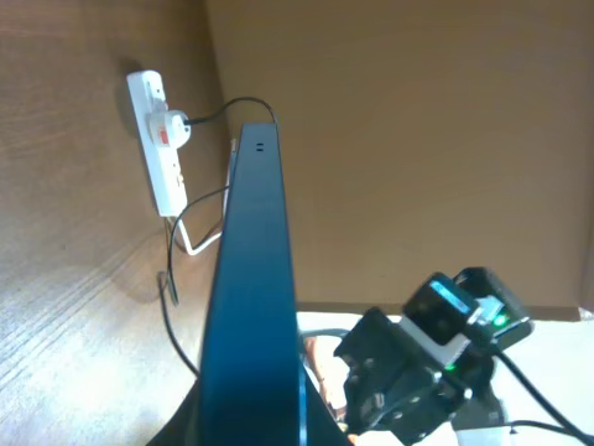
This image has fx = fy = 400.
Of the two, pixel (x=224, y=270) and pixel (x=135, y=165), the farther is pixel (x=135, y=165).
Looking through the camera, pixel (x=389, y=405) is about 0.294 m away.
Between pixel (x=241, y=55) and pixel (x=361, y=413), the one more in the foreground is pixel (x=361, y=413).
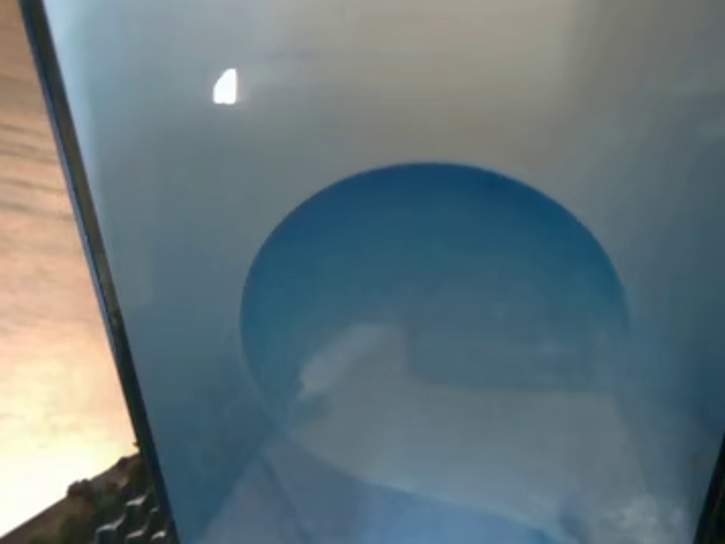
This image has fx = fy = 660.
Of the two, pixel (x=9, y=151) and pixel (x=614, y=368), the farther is pixel (x=9, y=151).
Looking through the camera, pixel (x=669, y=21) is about 0.058 m away.
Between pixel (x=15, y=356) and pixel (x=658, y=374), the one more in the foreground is pixel (x=658, y=374).
